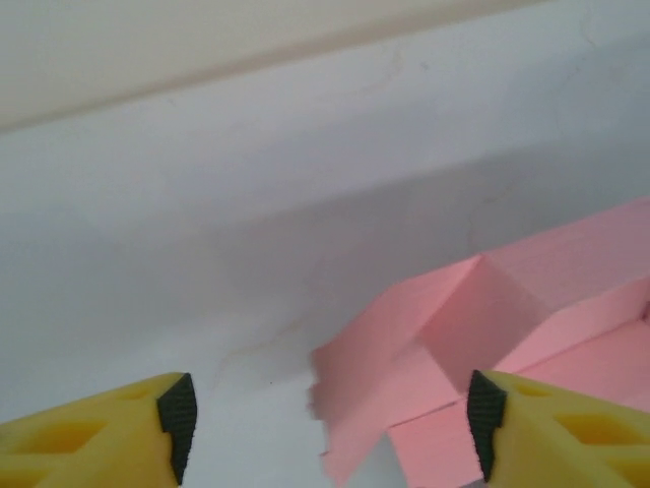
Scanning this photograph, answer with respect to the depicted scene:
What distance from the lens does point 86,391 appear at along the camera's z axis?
28.9cm

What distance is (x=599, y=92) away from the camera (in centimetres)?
40.7

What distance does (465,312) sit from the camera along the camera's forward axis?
0.174 m

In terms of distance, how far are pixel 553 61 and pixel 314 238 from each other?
1.089ft

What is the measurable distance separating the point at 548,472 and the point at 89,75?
1.514ft

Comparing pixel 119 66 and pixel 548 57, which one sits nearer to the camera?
pixel 119 66

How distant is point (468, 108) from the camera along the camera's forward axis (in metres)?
0.401

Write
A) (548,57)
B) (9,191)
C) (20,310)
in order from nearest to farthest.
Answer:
(20,310) → (9,191) → (548,57)

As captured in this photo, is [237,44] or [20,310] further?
[237,44]

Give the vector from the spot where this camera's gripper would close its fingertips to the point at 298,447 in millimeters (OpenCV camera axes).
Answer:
(-20, 104, 176)

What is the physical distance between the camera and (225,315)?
312 millimetres

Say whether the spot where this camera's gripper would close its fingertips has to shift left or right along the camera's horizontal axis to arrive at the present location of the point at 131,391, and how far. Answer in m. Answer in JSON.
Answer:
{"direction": "left", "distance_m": 0.041}

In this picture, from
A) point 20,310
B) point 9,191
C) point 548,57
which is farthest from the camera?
point 548,57

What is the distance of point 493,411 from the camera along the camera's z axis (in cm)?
8.2

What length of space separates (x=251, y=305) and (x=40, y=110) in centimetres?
30.4

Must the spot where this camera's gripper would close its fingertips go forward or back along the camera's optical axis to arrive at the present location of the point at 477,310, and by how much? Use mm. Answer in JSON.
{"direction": "forward", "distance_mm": 76}

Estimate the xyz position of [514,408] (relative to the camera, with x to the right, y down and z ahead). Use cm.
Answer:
(3.5, 3.0, 7.3)

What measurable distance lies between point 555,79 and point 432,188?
198 millimetres

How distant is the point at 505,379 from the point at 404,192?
286 mm

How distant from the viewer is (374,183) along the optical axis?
363mm

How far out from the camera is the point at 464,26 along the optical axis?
455 mm

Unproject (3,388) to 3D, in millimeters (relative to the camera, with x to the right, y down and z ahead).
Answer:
(-237, 107, 291)

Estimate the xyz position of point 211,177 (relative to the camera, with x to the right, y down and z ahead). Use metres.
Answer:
(-0.106, -0.061, 0.370)

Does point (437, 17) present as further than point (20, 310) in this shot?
Yes

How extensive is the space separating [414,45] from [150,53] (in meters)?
0.278

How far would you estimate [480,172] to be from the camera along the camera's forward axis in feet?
1.201

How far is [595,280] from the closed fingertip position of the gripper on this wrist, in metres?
0.122
